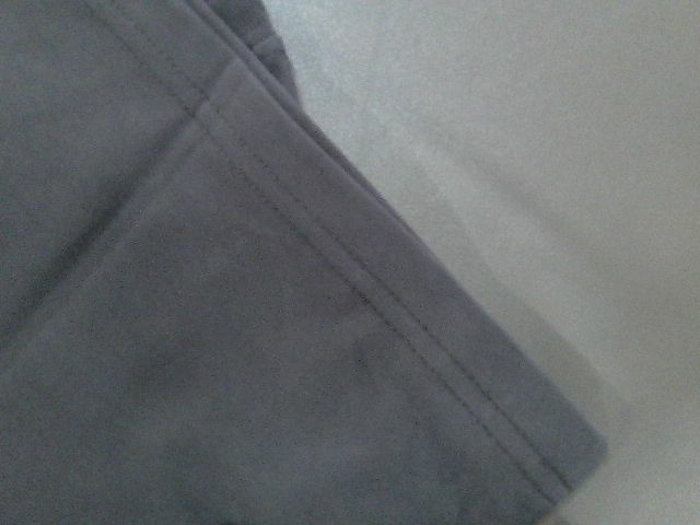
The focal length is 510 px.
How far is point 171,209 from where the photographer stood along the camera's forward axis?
0.139m

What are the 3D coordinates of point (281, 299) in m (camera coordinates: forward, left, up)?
(0.139, 0.019, -0.011)

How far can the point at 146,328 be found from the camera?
0.458ft

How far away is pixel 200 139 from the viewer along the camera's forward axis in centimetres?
14.0

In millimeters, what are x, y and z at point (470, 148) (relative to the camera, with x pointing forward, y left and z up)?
(141, -33, 31)

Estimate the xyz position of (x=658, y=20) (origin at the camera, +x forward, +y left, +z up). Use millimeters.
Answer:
(141, -86, 67)

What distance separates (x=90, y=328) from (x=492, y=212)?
115 mm

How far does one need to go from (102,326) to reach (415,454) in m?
0.092

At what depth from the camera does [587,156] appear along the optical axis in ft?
0.457

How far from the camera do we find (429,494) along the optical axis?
0.132 metres

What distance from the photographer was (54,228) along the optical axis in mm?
140

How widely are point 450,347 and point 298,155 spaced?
67 millimetres

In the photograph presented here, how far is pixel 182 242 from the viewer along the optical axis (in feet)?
0.458

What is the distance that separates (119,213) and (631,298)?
14.2 cm

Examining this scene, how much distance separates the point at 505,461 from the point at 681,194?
3.41 inches

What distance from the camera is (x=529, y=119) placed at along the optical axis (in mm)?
141

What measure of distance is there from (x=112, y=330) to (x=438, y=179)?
9.9 centimetres

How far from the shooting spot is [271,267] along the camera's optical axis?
14.0 cm
